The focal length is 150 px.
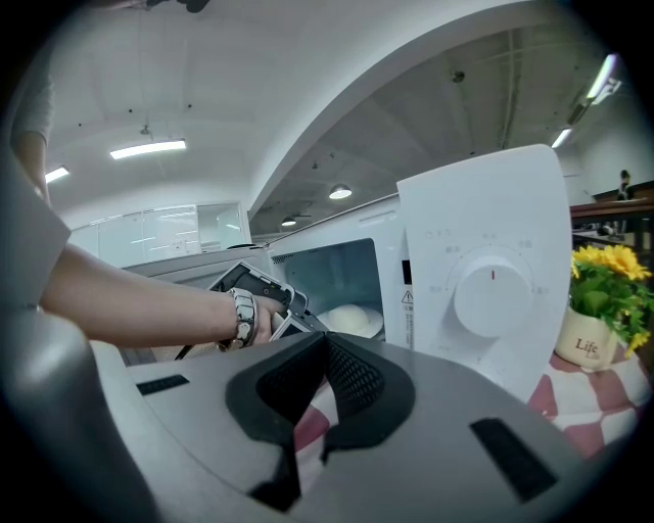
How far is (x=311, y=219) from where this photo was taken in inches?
242.12

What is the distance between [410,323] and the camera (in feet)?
0.44

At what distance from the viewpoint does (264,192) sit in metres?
2.48

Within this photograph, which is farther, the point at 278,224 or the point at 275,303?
the point at 278,224

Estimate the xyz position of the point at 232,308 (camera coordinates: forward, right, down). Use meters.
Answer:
(0.124, -0.087, 0.044)

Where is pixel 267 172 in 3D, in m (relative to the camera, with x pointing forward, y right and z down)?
(2.114, -0.940, -1.373)

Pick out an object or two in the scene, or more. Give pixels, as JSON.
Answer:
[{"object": "plate", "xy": [354, 322]}, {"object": "dial", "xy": [493, 293]}]

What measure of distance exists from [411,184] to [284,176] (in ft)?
7.89

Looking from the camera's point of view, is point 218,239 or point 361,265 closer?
point 361,265

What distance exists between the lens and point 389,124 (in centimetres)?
251.7

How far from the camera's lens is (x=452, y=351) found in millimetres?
81

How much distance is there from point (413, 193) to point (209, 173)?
4.10m

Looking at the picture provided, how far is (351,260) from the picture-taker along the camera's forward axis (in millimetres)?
516

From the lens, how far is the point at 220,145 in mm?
2372

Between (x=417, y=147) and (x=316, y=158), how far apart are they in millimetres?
2797

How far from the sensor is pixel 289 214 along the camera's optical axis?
18.989 feet

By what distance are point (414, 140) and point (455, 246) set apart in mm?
4750

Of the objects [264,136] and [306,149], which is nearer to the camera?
[306,149]
